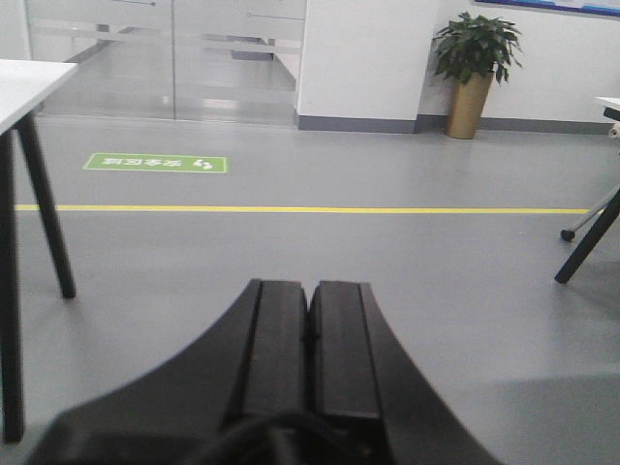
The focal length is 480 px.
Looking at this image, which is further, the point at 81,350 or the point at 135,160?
the point at 135,160

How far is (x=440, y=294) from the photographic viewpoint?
71.30 inches

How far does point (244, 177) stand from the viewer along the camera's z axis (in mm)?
2675

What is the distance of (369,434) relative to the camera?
77 millimetres

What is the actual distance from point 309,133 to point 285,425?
3559mm

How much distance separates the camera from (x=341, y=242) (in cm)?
210.2

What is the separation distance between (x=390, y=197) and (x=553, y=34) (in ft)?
7.834

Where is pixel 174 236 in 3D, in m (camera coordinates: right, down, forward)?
(-0.518, 0.107, 1.998)

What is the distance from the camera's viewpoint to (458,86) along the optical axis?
3.710m

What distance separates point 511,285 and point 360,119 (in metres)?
2.060

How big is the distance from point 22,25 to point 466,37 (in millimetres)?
2980

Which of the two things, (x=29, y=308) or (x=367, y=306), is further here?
(x=29, y=308)

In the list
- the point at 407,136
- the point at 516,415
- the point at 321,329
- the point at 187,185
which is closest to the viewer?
the point at 321,329

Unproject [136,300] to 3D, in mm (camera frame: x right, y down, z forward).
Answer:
(-538, 296, 1587)

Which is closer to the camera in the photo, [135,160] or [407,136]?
[135,160]

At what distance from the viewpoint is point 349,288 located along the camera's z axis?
117mm

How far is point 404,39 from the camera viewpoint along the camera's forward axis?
352.6 centimetres

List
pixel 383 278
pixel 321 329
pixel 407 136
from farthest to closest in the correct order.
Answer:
1. pixel 407 136
2. pixel 383 278
3. pixel 321 329

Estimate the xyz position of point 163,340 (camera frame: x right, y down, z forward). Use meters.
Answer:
(-0.403, 0.384, 1.427)

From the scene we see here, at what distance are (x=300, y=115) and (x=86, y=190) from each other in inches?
68.59

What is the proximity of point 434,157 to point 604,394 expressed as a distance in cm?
214.0

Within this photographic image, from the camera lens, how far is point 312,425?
78 millimetres

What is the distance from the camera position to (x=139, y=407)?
0.071 m
